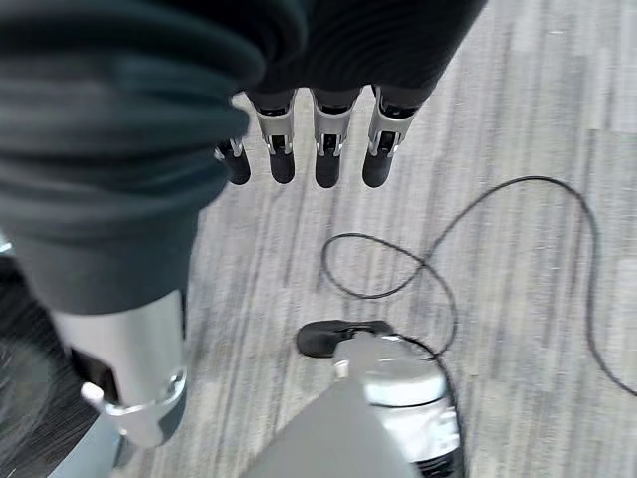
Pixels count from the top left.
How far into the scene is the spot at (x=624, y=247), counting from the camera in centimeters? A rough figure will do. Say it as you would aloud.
fifty-one centimetres
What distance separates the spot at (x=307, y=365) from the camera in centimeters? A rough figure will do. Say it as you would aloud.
fifty-eight centimetres
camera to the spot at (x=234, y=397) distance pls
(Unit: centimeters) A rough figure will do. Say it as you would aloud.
sixty centimetres
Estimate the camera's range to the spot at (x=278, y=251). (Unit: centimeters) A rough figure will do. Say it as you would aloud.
sixty-one centimetres
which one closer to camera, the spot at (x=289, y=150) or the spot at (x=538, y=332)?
the spot at (x=289, y=150)
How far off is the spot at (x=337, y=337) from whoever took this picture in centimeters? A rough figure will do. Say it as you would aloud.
fifty-four centimetres
